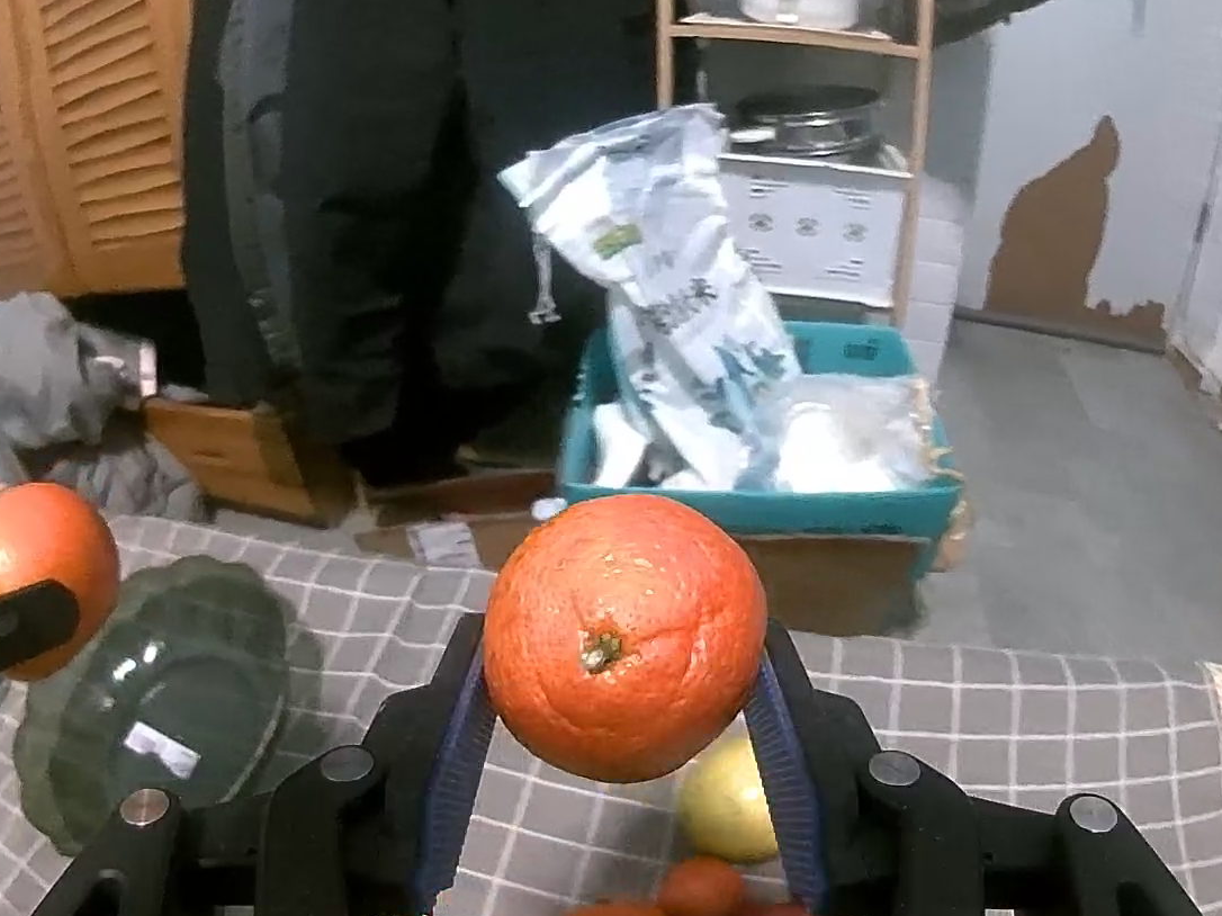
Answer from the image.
Question: closer one? the larger orange near (627,620) / the white barcode sticker near (145,737)
Answer: The larger orange

Question: Is the width of the larger orange near (627,620) above 3 centimetres? Return a boolean.
Answer: True

